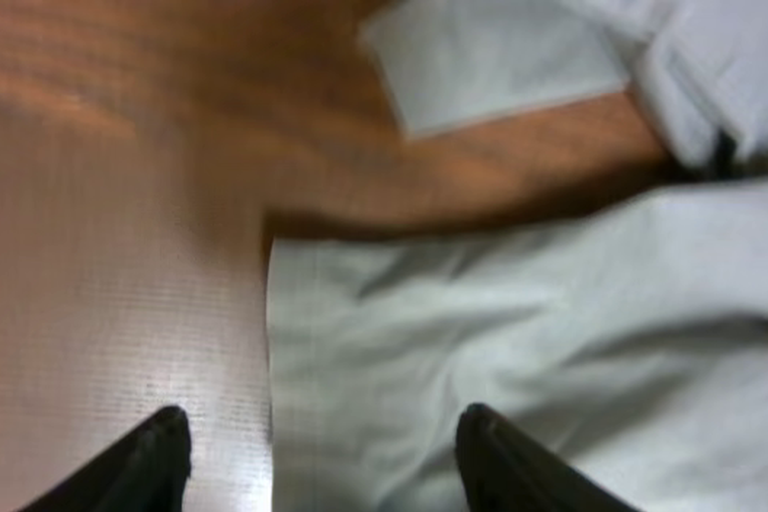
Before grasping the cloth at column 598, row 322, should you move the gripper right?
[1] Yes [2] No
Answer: 1
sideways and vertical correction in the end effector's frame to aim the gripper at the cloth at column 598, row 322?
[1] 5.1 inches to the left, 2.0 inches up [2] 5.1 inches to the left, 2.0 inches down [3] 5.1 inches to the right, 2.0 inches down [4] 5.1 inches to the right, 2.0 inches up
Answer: 3
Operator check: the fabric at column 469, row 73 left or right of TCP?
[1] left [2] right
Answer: 2
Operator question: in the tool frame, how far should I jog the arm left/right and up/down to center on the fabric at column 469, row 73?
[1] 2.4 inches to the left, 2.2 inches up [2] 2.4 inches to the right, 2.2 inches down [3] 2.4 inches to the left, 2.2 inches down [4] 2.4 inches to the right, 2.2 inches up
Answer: 4
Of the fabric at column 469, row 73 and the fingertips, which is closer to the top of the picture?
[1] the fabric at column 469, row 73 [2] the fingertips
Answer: 1
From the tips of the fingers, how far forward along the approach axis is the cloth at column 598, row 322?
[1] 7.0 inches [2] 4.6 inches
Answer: 2
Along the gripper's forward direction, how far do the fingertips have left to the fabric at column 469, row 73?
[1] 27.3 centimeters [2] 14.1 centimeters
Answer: 2
